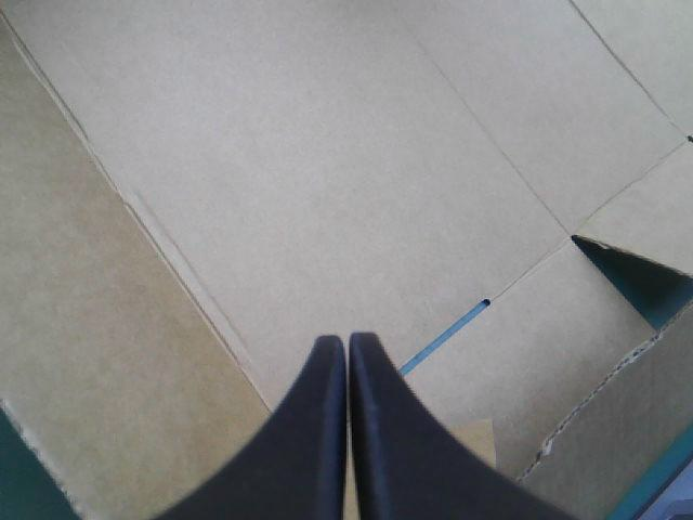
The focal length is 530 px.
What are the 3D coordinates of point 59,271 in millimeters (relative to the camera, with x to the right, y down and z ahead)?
(-135, 18, 257)

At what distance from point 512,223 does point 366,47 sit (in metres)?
0.14

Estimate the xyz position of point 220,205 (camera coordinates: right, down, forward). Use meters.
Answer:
(-0.063, -0.014, 0.276)

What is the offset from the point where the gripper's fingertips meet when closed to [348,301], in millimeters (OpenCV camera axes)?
(1, 2, 143)

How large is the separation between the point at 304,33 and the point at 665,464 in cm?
29.3

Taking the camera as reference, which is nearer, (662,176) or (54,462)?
(54,462)

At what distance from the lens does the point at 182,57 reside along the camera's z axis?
0.31 meters

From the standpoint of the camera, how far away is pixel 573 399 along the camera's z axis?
258 millimetres

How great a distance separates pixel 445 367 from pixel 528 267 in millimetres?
70

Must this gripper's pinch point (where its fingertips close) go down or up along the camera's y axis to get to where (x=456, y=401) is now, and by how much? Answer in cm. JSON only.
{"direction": "down", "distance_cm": 4.7}

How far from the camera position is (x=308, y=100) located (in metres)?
0.30

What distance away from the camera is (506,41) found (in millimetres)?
330

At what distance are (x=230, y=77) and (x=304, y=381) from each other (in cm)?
24.6

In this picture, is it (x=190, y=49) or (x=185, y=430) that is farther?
(x=190, y=49)

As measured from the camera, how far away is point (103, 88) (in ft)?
0.97

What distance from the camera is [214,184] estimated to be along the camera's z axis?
280 mm

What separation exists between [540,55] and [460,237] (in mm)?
134

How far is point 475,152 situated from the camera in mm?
300

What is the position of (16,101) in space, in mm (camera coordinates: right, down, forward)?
(-173, -70, 288)

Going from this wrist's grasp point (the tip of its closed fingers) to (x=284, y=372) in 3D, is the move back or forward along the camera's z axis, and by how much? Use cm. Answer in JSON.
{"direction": "forward", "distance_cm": 12.9}

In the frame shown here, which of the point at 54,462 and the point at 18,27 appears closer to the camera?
the point at 54,462

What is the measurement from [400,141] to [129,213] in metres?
0.15

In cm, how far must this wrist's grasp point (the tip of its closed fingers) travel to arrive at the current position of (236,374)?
14.1

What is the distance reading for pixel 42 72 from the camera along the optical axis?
0.30 meters

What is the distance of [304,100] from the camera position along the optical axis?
0.993 feet
